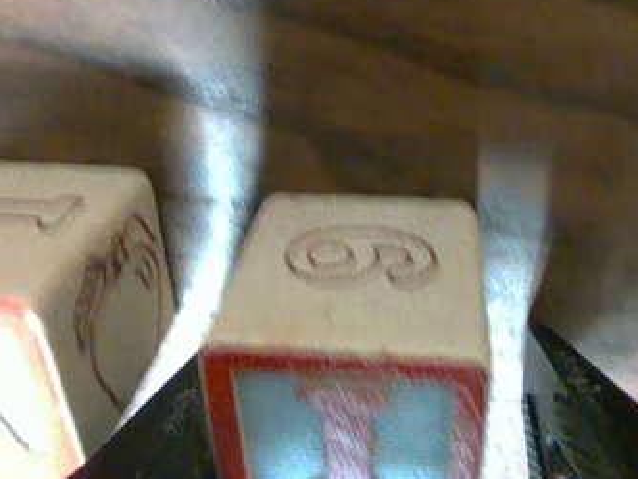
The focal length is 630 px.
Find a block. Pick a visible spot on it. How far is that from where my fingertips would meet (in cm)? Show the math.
Where the fingertips would meet: pixel (359, 389), depth: about 9.5 cm
Block: pixel (348, 349), depth: about 6.2 cm
Forward = object depth - fingertip depth = 6.2 - 9.5 = -3.3 cm
Right of the fingertips: about -0.1 cm
Down from the fingertips: about -1.6 cm
Total distance = sqrt(forward^2 + right^2 + down^2) = sqrt((-3.3)^2 + (-0.1)^2 + (-1.6)^2) = 3.7 cm
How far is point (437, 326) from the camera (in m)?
0.065
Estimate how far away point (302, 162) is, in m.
0.086
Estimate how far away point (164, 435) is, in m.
0.066
